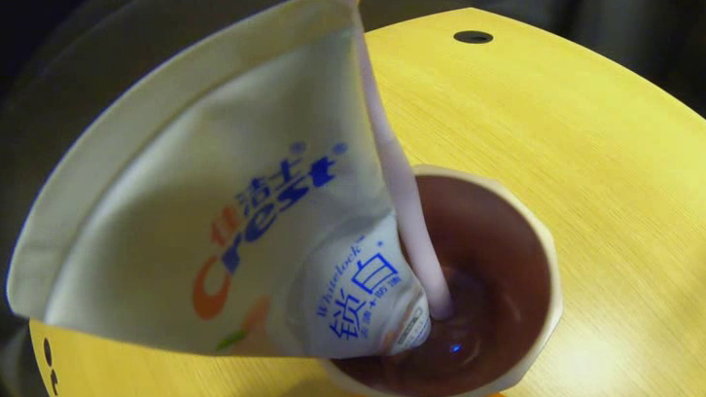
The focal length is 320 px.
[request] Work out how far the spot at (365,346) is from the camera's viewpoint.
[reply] 0.074 m
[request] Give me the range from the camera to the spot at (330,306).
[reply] 0.064 m
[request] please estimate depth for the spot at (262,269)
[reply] 0.053 m
